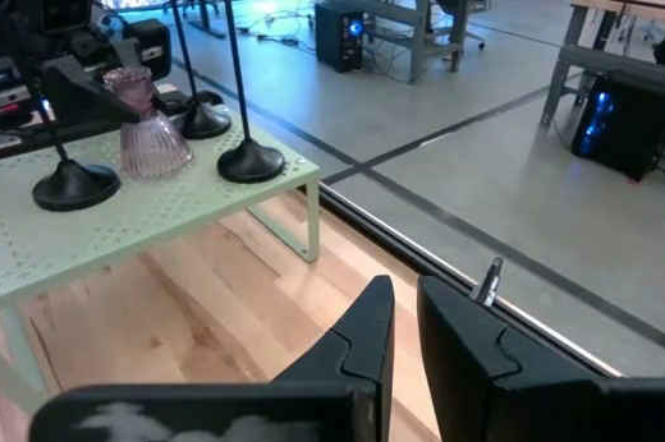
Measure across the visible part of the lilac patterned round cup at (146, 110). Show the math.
Physical size ≈ 10.1 cm
Edge pixels: (138, 68), (160, 177)
Size in pixels = √((160 - 138)² + (177 - 68)²) = 111 px
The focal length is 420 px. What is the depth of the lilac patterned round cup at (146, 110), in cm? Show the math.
Distance = focal length · physical size / size in pixels = 420 · 10.1 / 111 = 38.2 cm
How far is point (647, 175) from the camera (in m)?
2.45
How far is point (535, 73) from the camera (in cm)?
372.1
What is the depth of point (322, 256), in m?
0.53
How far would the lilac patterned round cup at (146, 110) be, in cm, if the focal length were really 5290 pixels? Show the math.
Distance = focal length · physical size / size in pixels = 5290 · 10.1 / 111 = 481.3 cm
